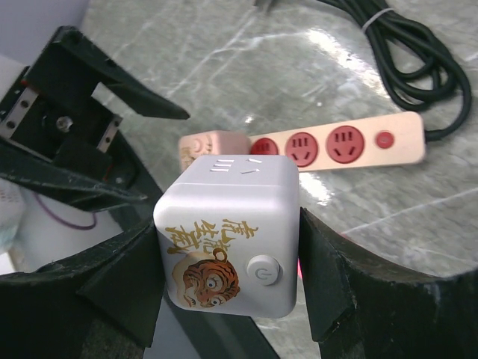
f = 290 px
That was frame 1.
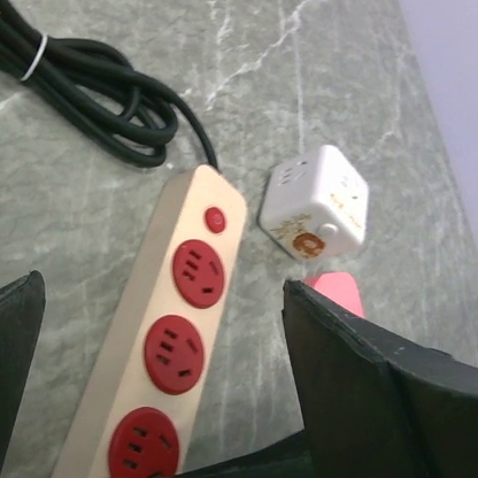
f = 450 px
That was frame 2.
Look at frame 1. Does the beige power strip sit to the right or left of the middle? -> right
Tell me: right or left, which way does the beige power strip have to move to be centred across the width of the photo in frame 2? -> right
